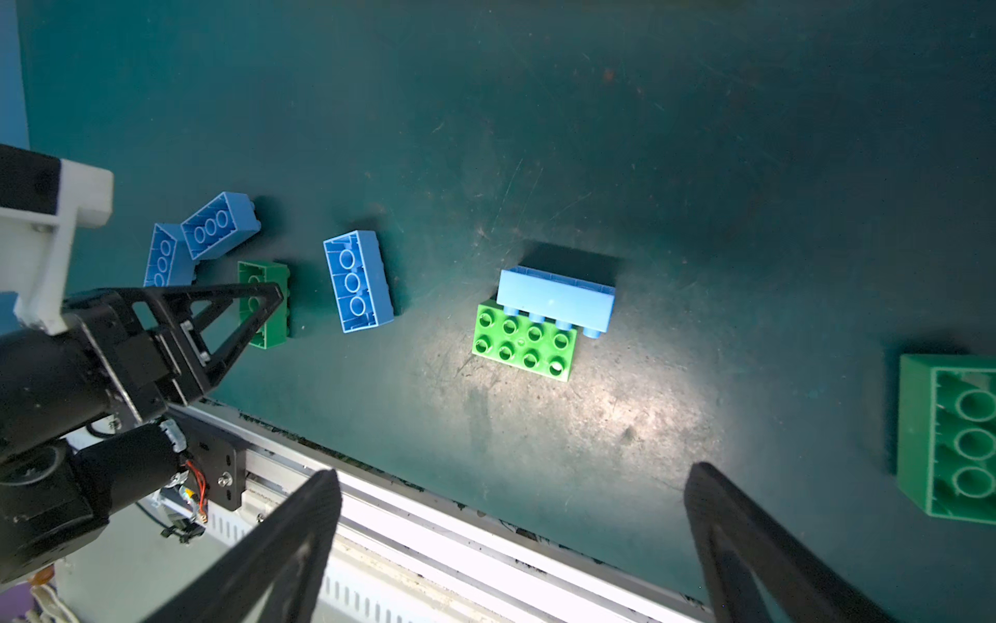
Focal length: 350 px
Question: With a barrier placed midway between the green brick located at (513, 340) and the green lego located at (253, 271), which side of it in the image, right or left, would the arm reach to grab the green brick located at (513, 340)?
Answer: right

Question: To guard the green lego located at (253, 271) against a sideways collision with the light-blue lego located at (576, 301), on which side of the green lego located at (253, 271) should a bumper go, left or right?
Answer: right

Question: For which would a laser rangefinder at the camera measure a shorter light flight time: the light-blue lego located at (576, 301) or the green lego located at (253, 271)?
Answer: the light-blue lego

